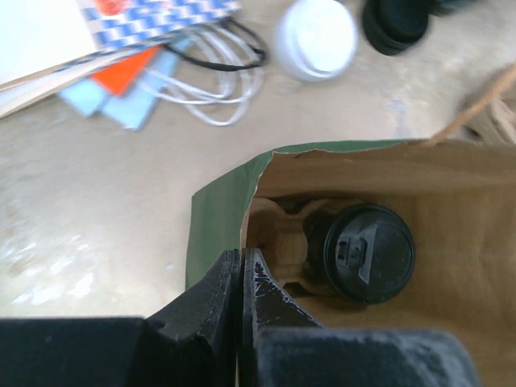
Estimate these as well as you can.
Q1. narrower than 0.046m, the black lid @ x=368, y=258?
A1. Nope

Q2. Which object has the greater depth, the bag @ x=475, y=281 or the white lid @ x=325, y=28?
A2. The white lid

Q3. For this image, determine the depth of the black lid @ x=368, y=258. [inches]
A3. 11.7in

